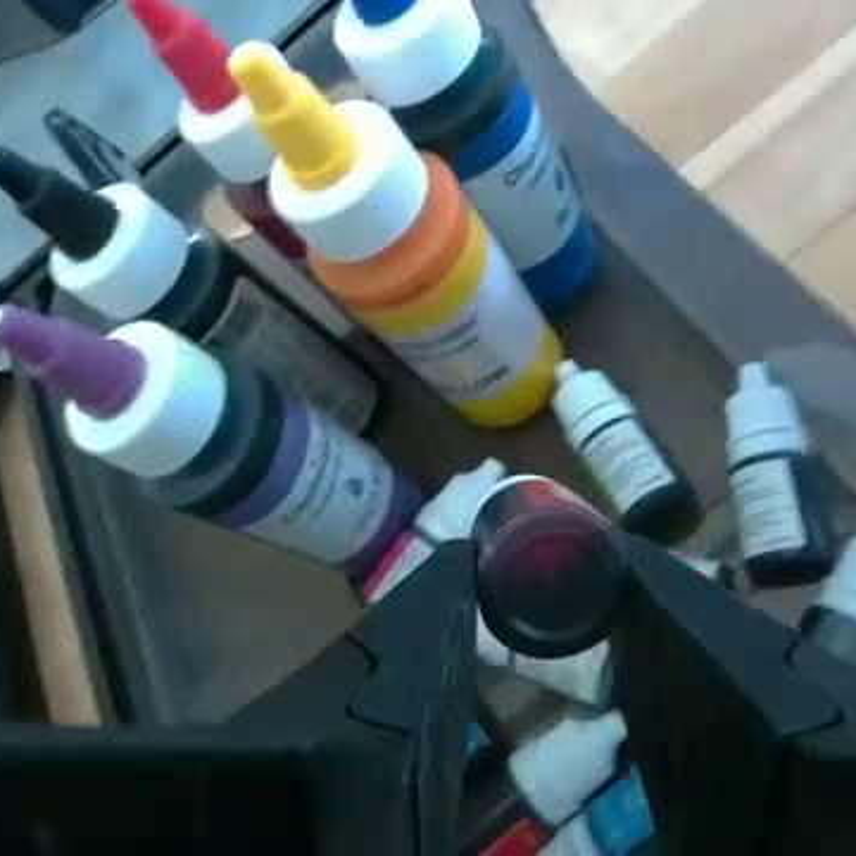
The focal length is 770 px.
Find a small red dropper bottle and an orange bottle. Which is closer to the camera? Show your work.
Small red dropper bottle: at (548, 564), depth: about 9.1 cm
Orange bottle: at (405, 248), depth: about 15.1 cm
Compare the depths: 9.1 < 15.1
Closer to the camera: small red dropper bottle
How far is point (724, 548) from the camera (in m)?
0.184
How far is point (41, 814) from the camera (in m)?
0.036
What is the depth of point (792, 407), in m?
0.175
